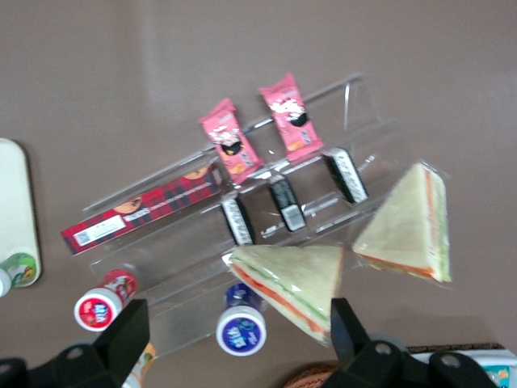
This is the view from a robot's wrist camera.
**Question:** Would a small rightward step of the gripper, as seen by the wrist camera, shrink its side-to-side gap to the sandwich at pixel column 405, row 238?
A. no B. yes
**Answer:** B

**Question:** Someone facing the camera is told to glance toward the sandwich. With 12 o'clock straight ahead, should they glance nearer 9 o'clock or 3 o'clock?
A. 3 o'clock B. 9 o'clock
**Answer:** B

